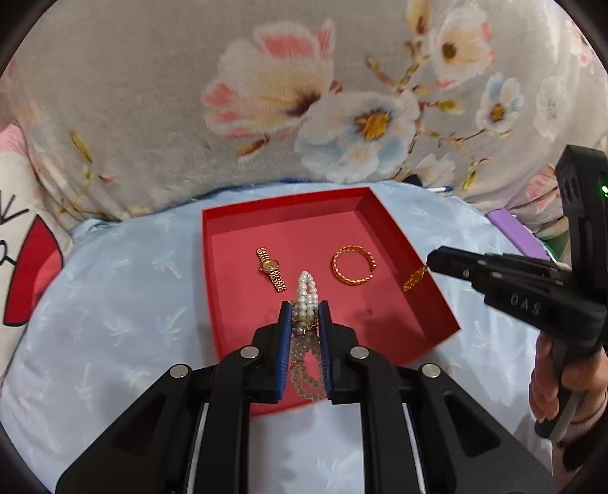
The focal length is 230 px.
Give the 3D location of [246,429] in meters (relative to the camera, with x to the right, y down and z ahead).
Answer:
(-0.015, 0.047, 0.045)

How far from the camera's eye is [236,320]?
9.43 inches

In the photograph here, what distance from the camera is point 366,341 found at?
240 millimetres

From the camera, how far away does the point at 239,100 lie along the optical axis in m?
0.26

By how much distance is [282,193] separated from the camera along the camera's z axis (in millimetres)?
388

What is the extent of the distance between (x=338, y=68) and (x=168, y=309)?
0.38 m

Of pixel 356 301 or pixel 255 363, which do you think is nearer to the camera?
pixel 255 363

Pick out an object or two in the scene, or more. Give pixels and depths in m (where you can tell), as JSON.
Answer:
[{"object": "red tray", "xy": [386, 317], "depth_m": 0.261}, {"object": "grey floral blanket", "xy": [304, 95], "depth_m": 0.278}, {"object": "gold open bangle", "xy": [353, 264]}, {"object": "pearl bracelet", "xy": [306, 293]}, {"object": "gold watch", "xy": [271, 269], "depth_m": 0.276}]

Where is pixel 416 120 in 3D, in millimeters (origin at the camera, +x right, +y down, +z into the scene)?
(199, -224, 335)

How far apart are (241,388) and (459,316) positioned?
32.7 cm

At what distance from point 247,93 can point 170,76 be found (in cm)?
11.1

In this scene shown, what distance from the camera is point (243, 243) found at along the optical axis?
30.5 centimetres

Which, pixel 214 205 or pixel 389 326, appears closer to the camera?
pixel 389 326

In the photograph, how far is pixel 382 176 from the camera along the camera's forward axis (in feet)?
1.48

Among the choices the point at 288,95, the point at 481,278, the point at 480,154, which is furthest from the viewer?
the point at 480,154

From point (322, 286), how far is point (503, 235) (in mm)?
527

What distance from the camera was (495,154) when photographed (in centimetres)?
40.2

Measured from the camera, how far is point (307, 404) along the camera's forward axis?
0.19 m
